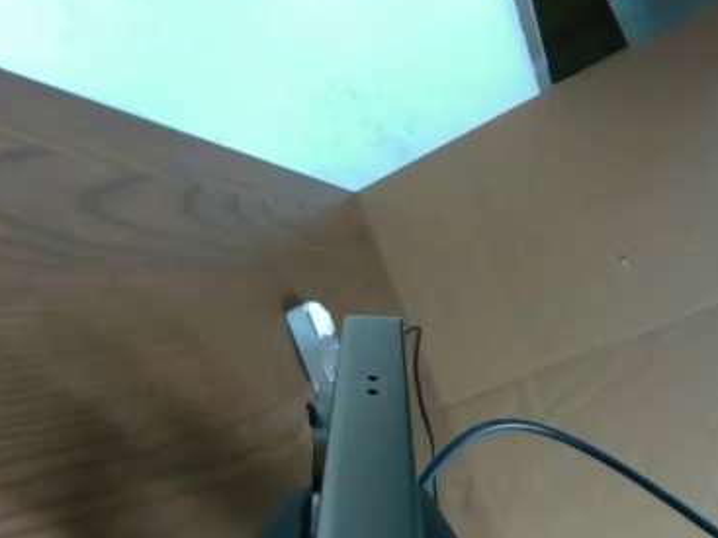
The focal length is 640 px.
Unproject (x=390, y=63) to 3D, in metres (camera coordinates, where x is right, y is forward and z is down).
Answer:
(0.035, 0.726, -0.230)

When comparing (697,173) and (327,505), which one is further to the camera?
(697,173)

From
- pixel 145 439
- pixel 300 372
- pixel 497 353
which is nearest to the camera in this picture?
pixel 145 439

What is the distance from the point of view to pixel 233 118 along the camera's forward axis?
0.702 metres

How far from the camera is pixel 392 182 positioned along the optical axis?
1.121m

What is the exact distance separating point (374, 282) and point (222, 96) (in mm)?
461

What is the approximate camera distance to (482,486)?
3.392ft

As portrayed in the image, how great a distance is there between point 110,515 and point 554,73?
894 mm

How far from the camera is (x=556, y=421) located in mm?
996

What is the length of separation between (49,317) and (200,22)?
26.3 centimetres

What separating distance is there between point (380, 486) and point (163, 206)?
54.7cm

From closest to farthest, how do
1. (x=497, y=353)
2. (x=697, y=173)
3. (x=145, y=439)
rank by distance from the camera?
(x=145, y=439) → (x=697, y=173) → (x=497, y=353)

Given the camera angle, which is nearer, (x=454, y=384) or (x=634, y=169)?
(x=634, y=169)

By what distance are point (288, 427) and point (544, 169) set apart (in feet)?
2.049

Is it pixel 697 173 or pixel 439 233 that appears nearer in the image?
pixel 697 173

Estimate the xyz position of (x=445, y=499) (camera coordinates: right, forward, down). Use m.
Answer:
(0.121, 0.882, 0.326)

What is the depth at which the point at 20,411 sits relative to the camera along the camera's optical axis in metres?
0.359

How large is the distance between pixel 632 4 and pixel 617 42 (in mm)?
58

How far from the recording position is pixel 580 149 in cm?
99.5

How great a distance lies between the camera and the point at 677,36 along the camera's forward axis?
945mm

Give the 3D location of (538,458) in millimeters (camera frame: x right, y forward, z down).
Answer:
(288, 1004, 304)

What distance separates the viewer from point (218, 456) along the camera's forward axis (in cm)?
50.1

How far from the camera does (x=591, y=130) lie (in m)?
0.989
